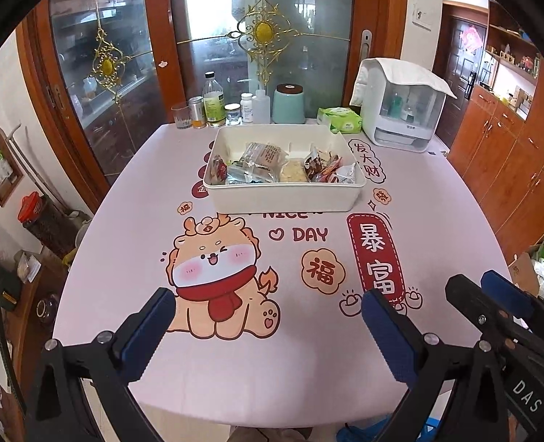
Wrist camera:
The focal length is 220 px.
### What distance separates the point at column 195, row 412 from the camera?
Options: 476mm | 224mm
224mm

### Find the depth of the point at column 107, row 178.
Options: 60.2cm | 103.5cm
103.5cm

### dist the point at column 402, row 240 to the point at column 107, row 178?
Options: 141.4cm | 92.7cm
141.4cm

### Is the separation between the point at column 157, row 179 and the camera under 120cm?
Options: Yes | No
Yes

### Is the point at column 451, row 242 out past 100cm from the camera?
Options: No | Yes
No

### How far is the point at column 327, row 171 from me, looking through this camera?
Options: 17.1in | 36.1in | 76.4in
17.1in

